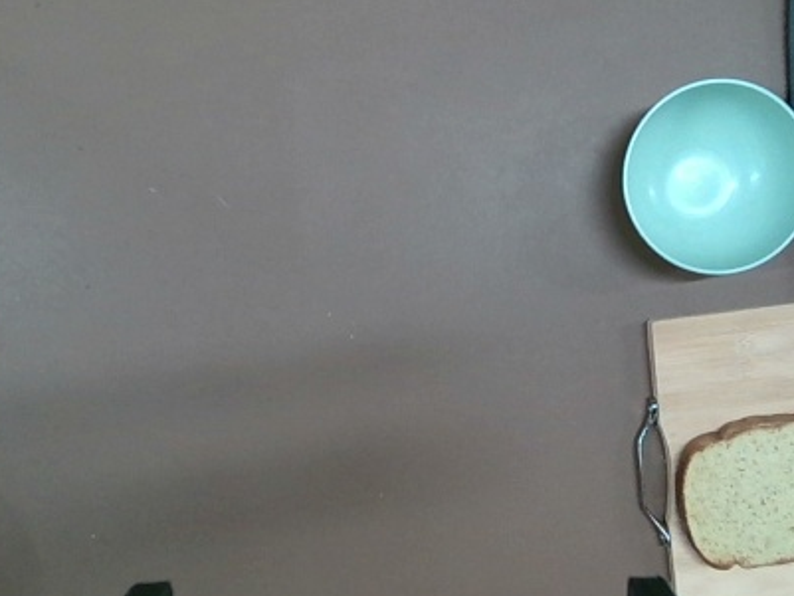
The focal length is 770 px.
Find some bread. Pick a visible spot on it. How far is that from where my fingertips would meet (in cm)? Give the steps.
Where the fingertips would meet: pixel (403, 590), depth ≈ 16.4 cm
Bread: pixel (773, 488), depth ≈ 56.8 cm
Forward = object depth - fingertip depth = 56.8 - 16.4 = 40.4 cm
Right of the fingertips ≈ 24.8 cm
Down from the fingertips ≈ 7.1 cm
Distance = √(forward² + right² + down²) = √(40.4² + 24.8² + 7.1²) = 47.9 cm
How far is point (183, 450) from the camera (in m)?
0.595
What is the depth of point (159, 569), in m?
0.603
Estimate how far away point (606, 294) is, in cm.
58.4
